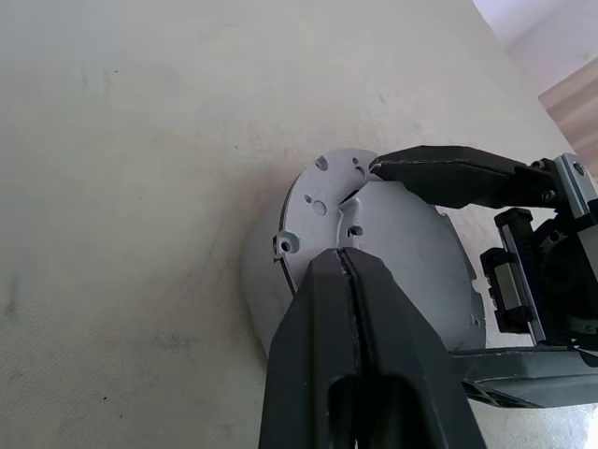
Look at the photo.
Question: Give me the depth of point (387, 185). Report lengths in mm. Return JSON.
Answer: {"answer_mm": 135}

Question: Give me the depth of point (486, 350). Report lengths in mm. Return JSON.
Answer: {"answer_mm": 100}

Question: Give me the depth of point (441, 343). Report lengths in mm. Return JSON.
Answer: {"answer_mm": 64}

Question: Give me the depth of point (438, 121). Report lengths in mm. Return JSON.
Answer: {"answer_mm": 268}

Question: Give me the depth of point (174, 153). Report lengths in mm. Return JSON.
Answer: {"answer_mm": 132}

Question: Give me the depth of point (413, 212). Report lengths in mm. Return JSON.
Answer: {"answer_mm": 140}

